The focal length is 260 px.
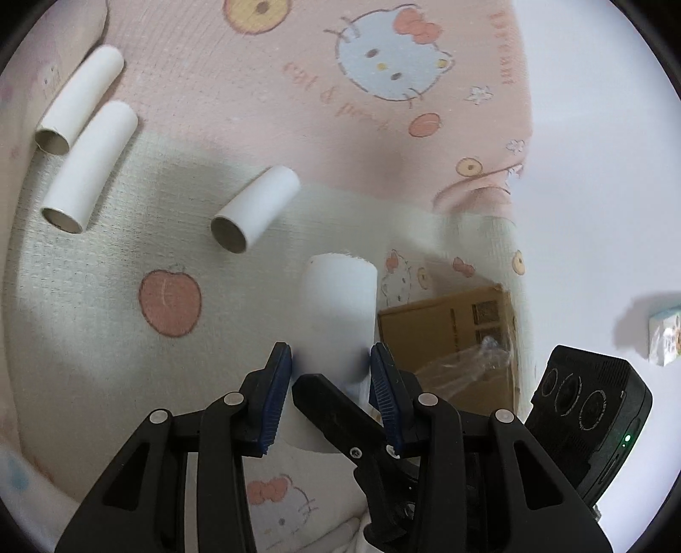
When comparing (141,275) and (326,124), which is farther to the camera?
(326,124)

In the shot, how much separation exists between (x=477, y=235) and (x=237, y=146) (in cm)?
52.7

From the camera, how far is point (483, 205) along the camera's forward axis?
1.699 feet

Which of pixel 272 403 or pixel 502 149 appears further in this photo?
pixel 502 149

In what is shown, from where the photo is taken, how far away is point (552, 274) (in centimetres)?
50.4

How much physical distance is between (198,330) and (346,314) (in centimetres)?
12.8

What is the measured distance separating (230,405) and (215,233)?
0.558 ft

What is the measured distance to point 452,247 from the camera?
0.578m

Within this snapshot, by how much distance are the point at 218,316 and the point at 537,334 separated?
2.132 feet

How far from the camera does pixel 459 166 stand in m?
0.509

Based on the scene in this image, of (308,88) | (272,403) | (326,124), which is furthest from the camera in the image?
(326,124)

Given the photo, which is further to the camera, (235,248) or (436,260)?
(436,260)

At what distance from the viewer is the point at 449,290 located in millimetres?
581

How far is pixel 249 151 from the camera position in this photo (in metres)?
0.247

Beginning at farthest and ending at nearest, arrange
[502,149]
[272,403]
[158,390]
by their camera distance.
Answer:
1. [502,149]
2. [158,390]
3. [272,403]

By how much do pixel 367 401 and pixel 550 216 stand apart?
0.716 m

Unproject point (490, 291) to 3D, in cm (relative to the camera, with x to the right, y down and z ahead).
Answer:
(19.4, 1.0, 28.5)

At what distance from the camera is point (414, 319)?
1.160ft

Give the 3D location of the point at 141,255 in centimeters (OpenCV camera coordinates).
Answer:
(-14.3, -2.1, 15.3)

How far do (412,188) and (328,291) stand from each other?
1.584ft

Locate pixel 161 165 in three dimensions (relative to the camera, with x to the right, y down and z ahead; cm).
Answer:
(-14.9, -10.0, 16.9)

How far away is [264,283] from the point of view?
0.243 m

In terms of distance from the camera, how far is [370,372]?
4.89 inches
